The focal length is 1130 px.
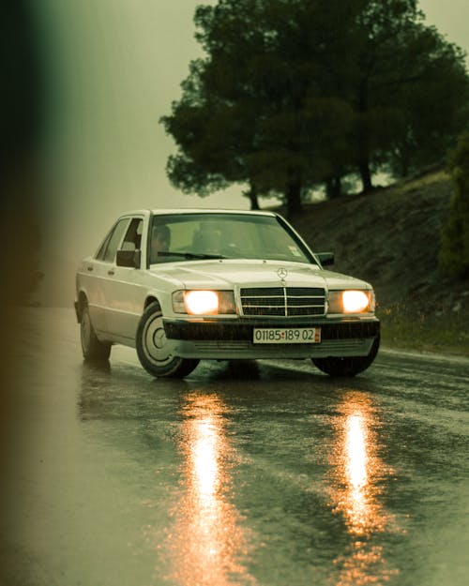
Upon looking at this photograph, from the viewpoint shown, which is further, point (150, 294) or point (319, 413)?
point (150, 294)

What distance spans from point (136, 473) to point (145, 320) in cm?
518

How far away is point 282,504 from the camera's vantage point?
571 cm

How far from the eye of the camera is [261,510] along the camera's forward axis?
5574 millimetres

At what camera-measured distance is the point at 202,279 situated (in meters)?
11.2

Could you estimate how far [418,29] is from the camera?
52.0 metres

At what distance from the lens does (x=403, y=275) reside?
31.4m

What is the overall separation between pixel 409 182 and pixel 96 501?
3997 centimetres

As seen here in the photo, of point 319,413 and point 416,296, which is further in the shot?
point 416,296

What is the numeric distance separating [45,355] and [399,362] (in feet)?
14.8

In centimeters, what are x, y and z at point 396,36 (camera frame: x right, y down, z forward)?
(750, -1192, 5238)

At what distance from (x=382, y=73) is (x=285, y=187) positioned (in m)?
8.07

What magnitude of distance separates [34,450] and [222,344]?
375 cm

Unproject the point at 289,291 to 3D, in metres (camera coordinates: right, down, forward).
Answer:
(0.54, -0.02, 11.17)

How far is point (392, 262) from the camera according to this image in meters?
33.5

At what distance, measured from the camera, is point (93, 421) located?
28.2 feet

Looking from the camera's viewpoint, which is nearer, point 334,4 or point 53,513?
point 53,513

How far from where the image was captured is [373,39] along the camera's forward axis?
163 ft

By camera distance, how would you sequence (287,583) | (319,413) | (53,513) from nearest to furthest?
(287,583), (53,513), (319,413)

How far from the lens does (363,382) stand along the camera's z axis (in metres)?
11.5

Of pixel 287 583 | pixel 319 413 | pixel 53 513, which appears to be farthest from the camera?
pixel 319 413

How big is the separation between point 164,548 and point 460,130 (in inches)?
2234

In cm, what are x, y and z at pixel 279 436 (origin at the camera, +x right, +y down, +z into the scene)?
(32, 100, 787)
